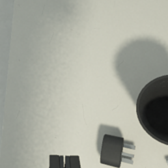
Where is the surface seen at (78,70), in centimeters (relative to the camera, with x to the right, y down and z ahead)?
(-1.0, -2.6, 41.8)

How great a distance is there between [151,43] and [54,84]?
0.603ft

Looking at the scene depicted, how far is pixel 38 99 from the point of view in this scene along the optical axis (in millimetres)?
423

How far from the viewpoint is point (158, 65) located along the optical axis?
39.1 centimetres

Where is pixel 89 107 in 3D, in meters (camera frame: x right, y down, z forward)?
(0.007, 0.041, 0.401)

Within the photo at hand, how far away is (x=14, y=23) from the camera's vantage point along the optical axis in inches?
18.55

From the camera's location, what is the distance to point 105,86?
40.2 centimetres

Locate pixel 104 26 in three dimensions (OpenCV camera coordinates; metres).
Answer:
(0.037, -0.107, 0.424)

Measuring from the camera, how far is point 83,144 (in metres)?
0.390

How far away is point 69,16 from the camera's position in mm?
445

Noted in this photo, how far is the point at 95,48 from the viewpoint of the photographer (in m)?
0.420

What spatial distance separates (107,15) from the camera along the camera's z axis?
0.428 m

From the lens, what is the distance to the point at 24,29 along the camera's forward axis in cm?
46.2
